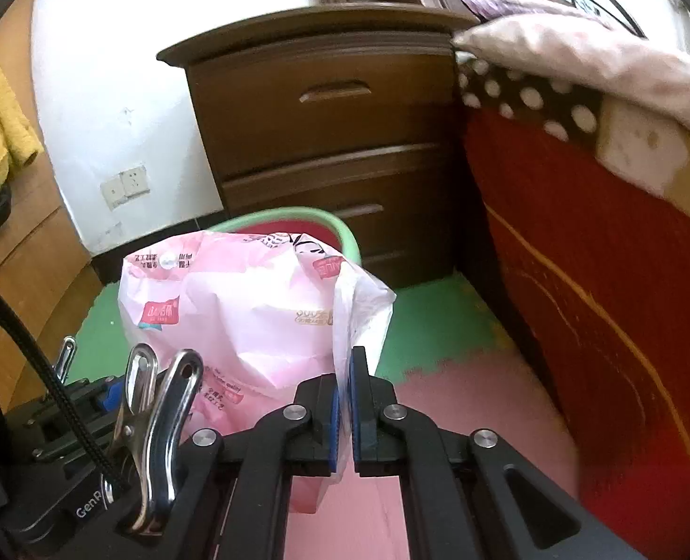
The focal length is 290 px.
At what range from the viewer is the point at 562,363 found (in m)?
0.29

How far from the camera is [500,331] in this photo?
0.47 m

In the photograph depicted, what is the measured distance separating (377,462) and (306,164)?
1.324ft

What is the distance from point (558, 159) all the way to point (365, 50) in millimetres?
285

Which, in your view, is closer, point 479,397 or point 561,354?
point 561,354

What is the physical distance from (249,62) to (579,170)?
414 millimetres

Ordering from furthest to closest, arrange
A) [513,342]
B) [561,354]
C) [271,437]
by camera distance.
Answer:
1. [513,342]
2. [561,354]
3. [271,437]

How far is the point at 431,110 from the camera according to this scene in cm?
38.0

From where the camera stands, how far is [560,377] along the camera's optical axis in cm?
30.5

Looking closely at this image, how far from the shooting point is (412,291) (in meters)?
0.58

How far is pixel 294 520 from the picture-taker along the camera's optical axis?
0.898 ft

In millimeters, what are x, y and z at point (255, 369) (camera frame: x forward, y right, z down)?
(109, -36, 36)

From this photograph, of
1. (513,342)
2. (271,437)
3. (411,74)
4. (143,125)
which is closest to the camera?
(271,437)

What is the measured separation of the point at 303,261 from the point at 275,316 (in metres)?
0.03

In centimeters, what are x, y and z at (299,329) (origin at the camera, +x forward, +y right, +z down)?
(11.1, -1.8, 1.9)

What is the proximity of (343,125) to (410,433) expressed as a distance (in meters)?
0.40

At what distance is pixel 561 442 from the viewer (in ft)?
0.93

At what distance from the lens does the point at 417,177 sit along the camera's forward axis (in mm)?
445

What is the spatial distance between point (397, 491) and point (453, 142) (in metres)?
0.52

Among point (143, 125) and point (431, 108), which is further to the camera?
point (143, 125)

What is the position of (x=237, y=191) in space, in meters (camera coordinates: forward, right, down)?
(0.398, -0.159, -0.131)

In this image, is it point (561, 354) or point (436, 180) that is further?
point (436, 180)

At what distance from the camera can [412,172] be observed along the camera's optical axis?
43.8 centimetres
